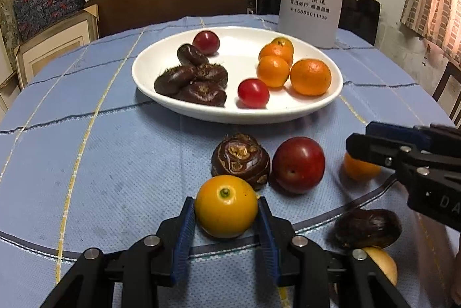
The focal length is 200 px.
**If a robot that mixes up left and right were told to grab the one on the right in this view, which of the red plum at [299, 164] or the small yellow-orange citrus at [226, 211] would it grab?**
The small yellow-orange citrus

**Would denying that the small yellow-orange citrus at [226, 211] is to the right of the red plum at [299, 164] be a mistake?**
No

